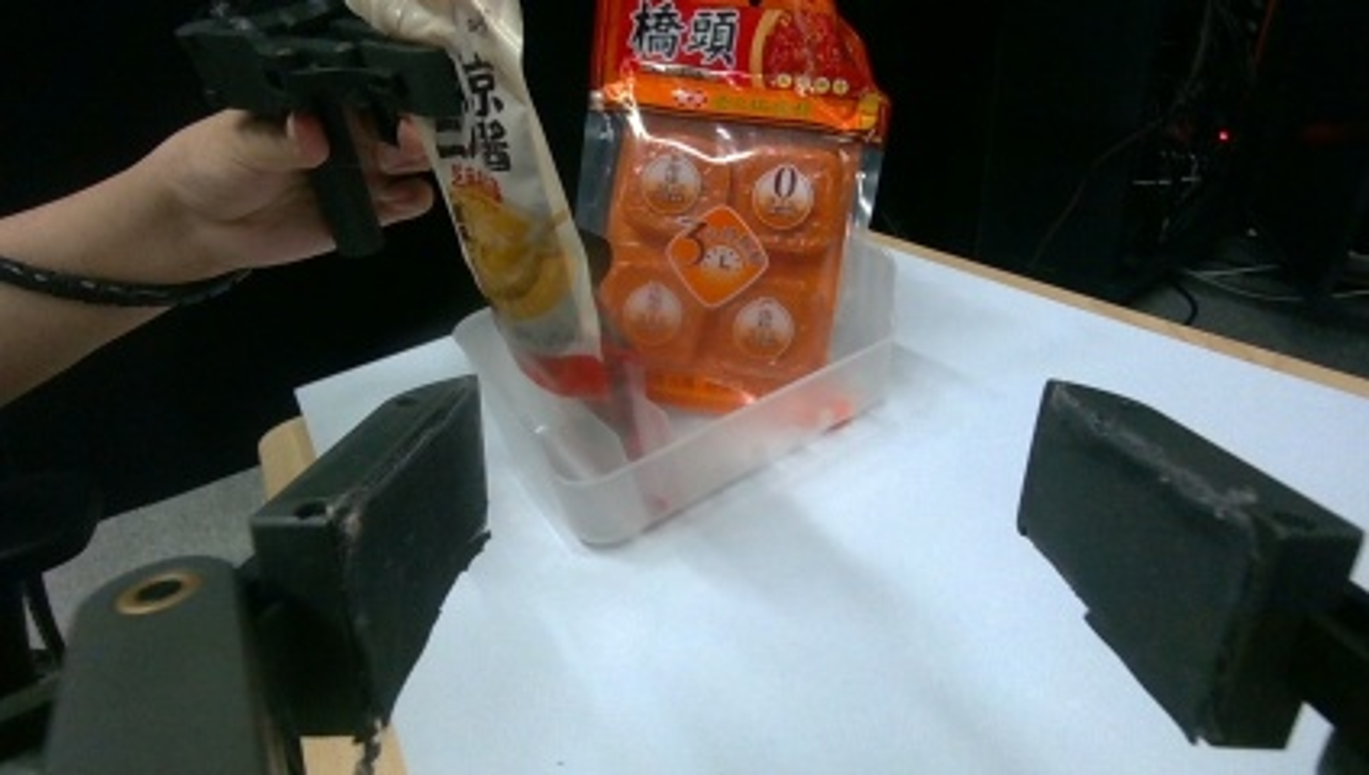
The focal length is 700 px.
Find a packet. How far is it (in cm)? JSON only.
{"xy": [737, 104], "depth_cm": 42.4}
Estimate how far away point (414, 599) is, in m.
0.071
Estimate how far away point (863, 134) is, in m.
0.419
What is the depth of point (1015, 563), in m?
0.319
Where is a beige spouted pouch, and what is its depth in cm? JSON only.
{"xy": [485, 153], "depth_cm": 24.4}
